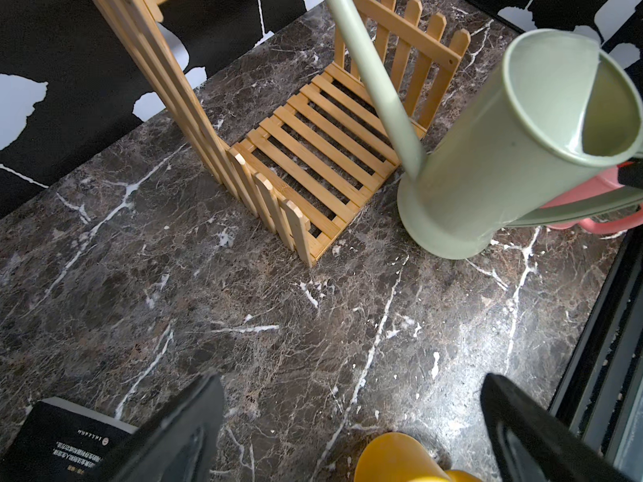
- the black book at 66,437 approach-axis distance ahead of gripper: 10.2cm
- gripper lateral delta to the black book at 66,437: 30.2cm left
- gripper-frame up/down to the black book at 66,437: 22.4cm down
